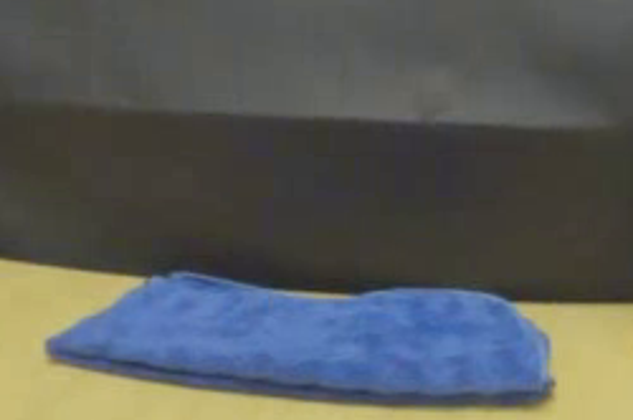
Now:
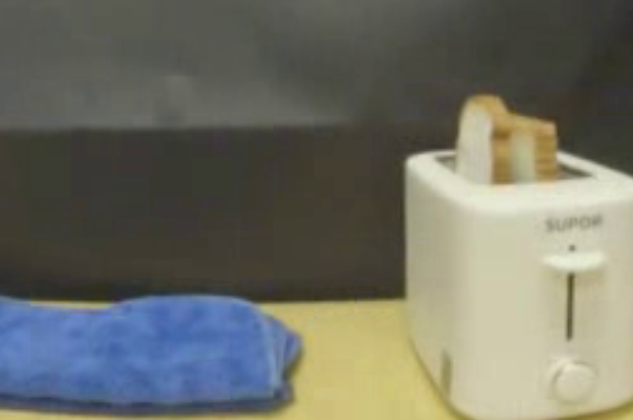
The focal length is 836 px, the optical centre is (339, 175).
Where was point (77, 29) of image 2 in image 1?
[331, 20]
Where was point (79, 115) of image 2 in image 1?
[335, 105]
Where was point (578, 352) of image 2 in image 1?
out of view
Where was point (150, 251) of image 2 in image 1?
[395, 244]
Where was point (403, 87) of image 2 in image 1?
out of view
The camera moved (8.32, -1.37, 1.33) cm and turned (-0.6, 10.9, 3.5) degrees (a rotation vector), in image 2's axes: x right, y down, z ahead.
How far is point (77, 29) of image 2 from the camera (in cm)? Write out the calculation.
Same point in image 1: (331, 20)
Lens distortion: too large to triangulate
Estimated depth ≈ 72.6 cm
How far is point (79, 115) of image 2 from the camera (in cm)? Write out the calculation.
Same point in image 1: (335, 105)
Lens distortion: too large to triangulate
Estimated depth ≈ 72.9 cm
